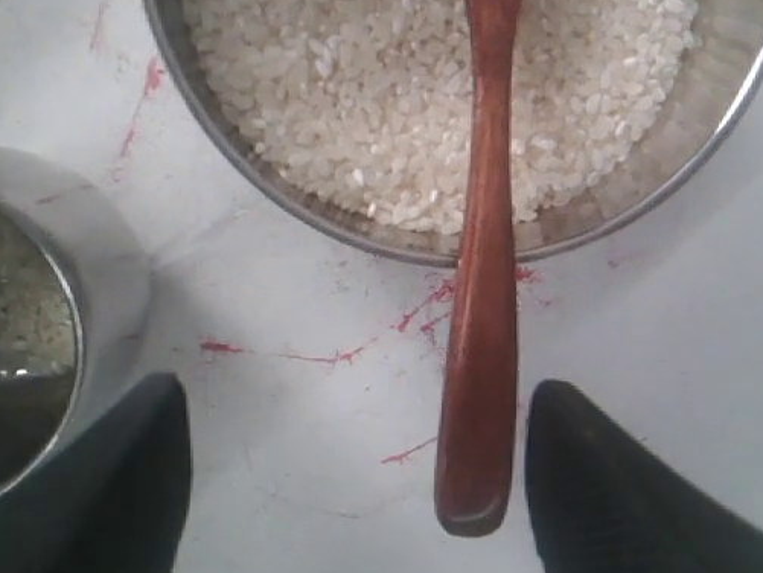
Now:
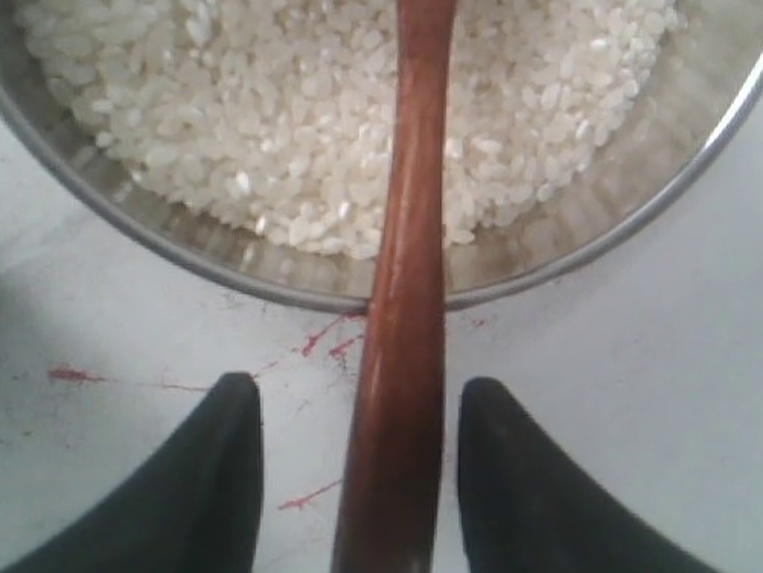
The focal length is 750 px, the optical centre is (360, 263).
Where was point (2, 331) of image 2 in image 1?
[165, 311]
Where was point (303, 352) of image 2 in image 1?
[399, 329]
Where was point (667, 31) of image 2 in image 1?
[686, 49]
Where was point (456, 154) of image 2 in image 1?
[519, 151]
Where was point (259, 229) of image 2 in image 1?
[370, 213]
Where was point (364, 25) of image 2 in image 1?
[444, 57]
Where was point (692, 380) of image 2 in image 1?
[736, 354]
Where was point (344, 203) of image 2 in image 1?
[434, 191]
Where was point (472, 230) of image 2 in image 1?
[535, 210]
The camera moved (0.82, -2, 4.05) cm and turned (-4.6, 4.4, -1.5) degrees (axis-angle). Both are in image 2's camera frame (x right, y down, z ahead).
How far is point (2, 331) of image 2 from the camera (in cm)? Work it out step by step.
Same point in image 1: (165, 311)
Lens distortion: small
With the camera's turn undone = (165, 311) rotated by (4.6, -4.4, 1.5) degrees = (102, 245)
Shift in x = 102 - 2 = 100 px
Pixels from centre = 102 - 360 = -258 px
Depth = (focal length · move right - pixels from centre · move ahead) / shift = (750 · 0.82 - (-258) · 4.05) / 100 = (615 - (-1044.9)) / 100 = 1659.9 / 100 = 16.6 cm
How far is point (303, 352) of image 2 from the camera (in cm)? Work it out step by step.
Same point in image 1: (399, 329)
Lens distortion: small
With the camera's turn undone = (399, 329) rotated by (4.6, -4.4, 1.5) degrees = (340, 269)
Shift in y = 269 - 352 = -83 px
Pixels from centre = 269 - 263 = 6 px
Depth = (focal length · move down - pixels from centre · move ahead) / shift = (750 · (-2) - 6 · 4.05) / (-83) = (-1500 - 24.3) / (-83) = -1524.3 / (-83) = 18.4 cm
